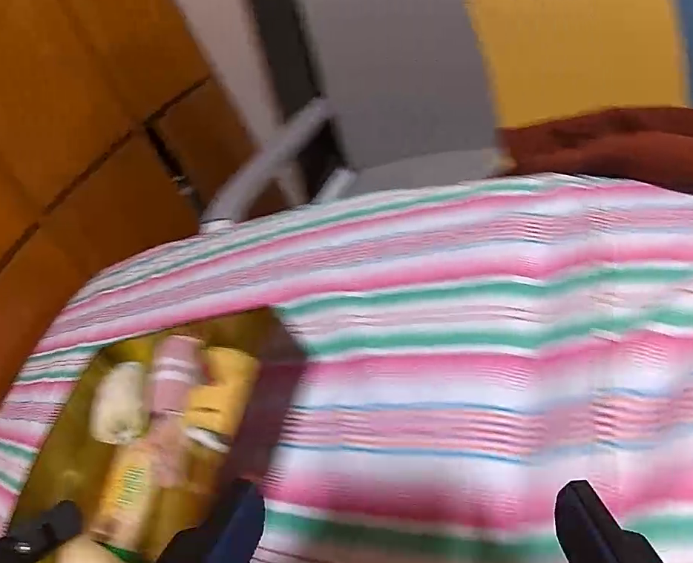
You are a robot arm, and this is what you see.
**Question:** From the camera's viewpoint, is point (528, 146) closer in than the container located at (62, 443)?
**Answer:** Nope.

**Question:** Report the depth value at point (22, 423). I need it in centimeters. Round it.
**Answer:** 54 centimeters.

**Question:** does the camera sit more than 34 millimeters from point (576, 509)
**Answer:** Yep.

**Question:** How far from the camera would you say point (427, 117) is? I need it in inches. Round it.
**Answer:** 36 inches.

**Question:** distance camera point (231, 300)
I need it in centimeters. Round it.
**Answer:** 47 centimeters.

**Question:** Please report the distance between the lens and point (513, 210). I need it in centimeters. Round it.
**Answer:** 37 centimeters.

